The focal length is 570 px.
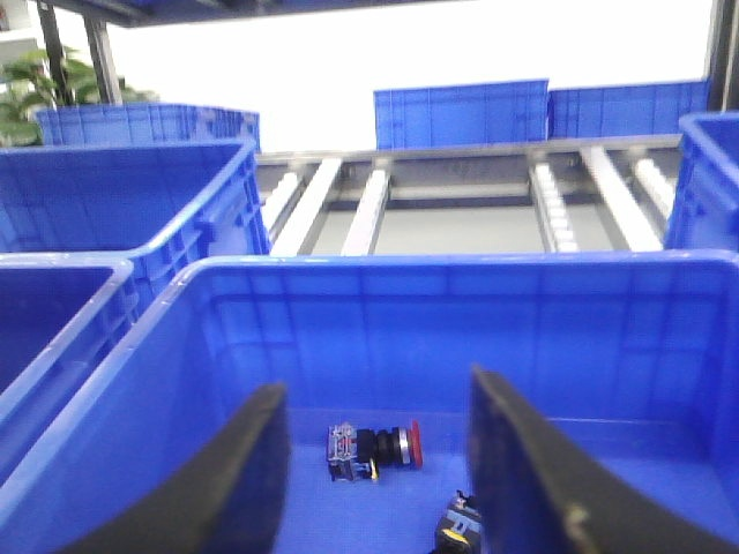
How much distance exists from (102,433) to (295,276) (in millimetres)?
179

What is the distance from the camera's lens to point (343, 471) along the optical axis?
465 millimetres

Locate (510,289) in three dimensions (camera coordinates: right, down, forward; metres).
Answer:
(0.112, 0.020, 0.441)

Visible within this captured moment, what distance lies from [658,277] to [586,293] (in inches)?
2.00

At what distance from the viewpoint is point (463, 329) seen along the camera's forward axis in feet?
1.526

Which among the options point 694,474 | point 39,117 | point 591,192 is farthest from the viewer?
point 39,117

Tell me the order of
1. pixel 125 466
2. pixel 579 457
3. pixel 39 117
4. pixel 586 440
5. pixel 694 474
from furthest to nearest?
1. pixel 39 117
2. pixel 586 440
3. pixel 694 474
4. pixel 125 466
5. pixel 579 457

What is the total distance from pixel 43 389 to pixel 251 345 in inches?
6.75

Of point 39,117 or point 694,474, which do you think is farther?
point 39,117

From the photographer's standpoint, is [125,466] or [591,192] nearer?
[125,466]

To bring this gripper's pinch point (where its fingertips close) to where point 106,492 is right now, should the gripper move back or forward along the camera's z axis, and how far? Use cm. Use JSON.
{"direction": "forward", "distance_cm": 23.0}

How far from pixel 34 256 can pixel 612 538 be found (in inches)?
22.09

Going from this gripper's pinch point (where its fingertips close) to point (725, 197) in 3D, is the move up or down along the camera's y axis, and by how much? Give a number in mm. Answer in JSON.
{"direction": "up", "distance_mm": 94}

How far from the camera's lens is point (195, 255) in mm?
589

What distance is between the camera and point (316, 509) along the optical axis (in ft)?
1.489

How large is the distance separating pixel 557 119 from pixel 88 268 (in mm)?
1559

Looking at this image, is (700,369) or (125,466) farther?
(700,369)

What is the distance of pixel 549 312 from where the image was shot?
44.6cm

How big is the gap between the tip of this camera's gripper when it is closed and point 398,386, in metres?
0.398

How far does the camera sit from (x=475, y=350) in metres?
0.475

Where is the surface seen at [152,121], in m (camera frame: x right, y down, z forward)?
(-0.593, -0.396, 1.594)

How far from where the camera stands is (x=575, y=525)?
0.217ft

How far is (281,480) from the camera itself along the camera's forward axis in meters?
0.113

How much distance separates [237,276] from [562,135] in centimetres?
152.8

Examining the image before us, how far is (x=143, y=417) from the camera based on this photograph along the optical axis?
387mm

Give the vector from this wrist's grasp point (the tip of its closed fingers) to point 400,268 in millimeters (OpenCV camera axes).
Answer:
(24, -28, 328)

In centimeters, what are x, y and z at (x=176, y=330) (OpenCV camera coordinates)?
(-14.4, 5.1, 43.3)
